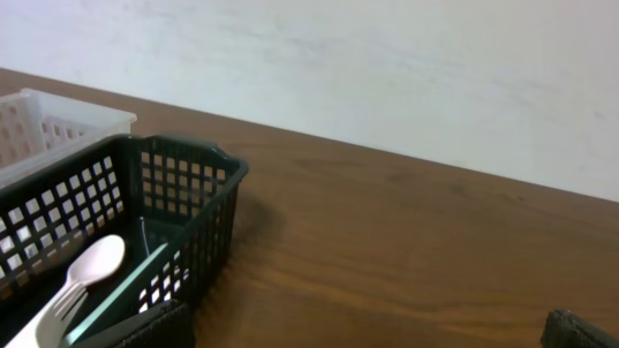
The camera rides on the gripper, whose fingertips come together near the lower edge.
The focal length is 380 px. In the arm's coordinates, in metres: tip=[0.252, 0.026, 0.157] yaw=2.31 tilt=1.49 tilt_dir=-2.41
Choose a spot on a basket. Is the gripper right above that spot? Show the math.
Basket: at (126, 211)
Going straight down, the gripper lands: below the image
Offset right in the image: about -0.211 m
Offset up in the image: about 0.229 m
Image right, in the arm's axes = (cos(yaw), sin(yaw)) = (cos(2.31), sin(2.31)) = (-0.674, 0.739)
Image up, in the arm's axes = (-sin(yaw), cos(yaw)) = (-0.739, -0.674)
Move = offset right * image right + offset up * image up = -0.211 * (-0.674, 0.739) + 0.229 * (-0.739, -0.674) = (-0.027, -0.310) m
Target = tip + move = (0.252, 0.026) + (-0.027, -0.310) = (0.225, -0.284) m
Length of the move = sqrt((-0.027)^2 + (-0.310)^2) = 0.311 m
Lined up (within 0.02 m)? 0.311 >= 0.02, so no
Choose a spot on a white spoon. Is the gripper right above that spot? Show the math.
White spoon: at (99, 259)
Going straight down, the gripper lands: below the image
Offset right in the image: about -0.200 m
Offset up in the image: about 0.169 m
Image right, in the arm's axes = (cos(yaw), sin(yaw)) = (cos(2.31), sin(2.31)) = (-0.674, 0.739)
Image up, in the arm's axes = (-sin(yaw), cos(yaw)) = (-0.739, -0.674)
Move = offset right * image right + offset up * image up = -0.200 * (-0.674, 0.739) + 0.169 * (-0.739, -0.674) = (0.010, -0.262) m
Target = tip + move = (0.252, 0.026) + (0.010, -0.262) = (0.262, -0.236) m
Length of the move = sqrt(0.010^2 + (-0.262)^2) = 0.262 m
Lined up (within 0.02 m)? 0.262 >= 0.02, so no
